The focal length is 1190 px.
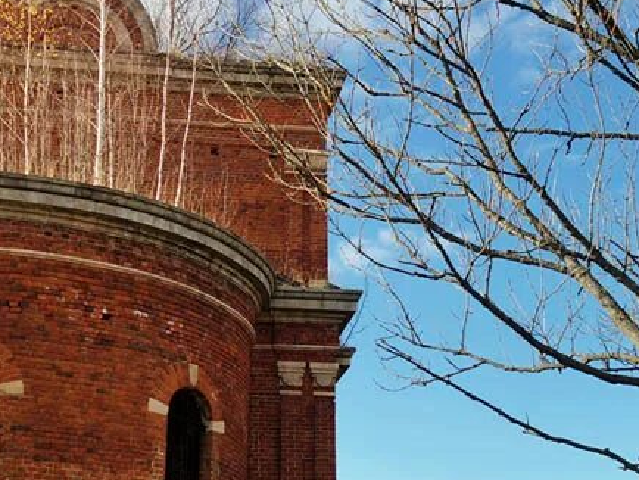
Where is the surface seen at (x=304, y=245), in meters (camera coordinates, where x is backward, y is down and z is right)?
(-21.06, 0.10, -0.28)

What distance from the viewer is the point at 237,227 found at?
834 inches

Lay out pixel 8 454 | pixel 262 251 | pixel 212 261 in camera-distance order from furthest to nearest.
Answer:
pixel 262 251, pixel 212 261, pixel 8 454

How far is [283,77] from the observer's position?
13531mm

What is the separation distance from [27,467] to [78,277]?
2.37 meters

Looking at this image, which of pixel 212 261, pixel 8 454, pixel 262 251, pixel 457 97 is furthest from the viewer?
pixel 262 251

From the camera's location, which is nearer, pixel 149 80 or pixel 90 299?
pixel 90 299

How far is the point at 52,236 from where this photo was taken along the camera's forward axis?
14.1 m

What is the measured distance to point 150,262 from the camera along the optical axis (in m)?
14.8

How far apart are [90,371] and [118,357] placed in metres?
0.44

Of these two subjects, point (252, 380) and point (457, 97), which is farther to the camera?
point (252, 380)

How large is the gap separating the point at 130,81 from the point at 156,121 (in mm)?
888

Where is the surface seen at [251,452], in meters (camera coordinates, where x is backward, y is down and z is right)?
(-17.44, 3.17, -1.02)

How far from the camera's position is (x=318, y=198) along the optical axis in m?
8.62

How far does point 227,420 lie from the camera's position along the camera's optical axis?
15.7 metres

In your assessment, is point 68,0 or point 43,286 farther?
point 68,0

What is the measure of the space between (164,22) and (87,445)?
35.7 feet

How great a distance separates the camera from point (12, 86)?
70.9ft

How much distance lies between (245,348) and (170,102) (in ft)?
22.7

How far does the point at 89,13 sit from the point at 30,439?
1141cm

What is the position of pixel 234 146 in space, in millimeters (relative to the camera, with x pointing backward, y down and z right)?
(-21943, -1709, -1569)

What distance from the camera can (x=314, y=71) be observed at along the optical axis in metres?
8.99

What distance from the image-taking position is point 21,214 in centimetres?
1396
